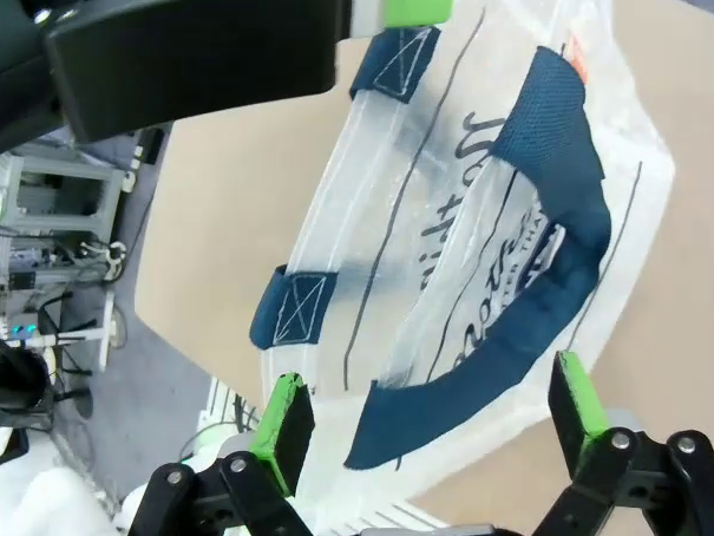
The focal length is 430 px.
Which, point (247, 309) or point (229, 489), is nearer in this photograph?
point (229, 489)

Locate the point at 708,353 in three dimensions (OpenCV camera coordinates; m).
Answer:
(0.319, 0.075, 0.290)

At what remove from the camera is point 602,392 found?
335 mm

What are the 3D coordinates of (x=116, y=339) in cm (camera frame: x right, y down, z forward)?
(-141.2, 41.5, 223.5)

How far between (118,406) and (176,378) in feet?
2.162

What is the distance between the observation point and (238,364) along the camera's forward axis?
20.43 inches

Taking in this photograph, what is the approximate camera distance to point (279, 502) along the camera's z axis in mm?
78

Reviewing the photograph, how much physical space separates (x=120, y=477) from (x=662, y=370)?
288.6cm

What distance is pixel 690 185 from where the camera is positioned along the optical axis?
1.009 feet

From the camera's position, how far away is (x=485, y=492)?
373mm

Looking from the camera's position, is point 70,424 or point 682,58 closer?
point 682,58

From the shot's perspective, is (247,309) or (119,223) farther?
(119,223)

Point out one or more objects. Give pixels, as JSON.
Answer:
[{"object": "loose strap", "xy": [570, 182]}]

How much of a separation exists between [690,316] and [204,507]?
400 mm

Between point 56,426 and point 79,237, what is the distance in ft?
5.892

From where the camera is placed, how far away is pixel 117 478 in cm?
224.4

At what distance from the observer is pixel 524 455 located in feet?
1.185

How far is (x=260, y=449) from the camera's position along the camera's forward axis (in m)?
0.098
